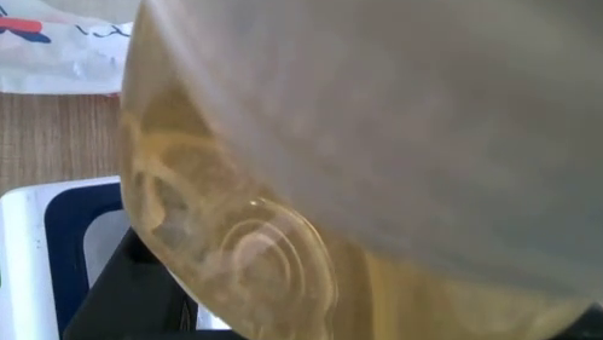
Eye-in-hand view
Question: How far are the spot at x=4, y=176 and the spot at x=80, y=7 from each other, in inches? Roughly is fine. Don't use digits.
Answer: four inches

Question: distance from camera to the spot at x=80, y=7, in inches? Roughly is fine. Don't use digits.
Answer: eight inches

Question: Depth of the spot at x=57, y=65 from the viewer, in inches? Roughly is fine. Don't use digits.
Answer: seven inches

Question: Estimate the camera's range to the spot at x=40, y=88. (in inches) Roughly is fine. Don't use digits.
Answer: seven inches

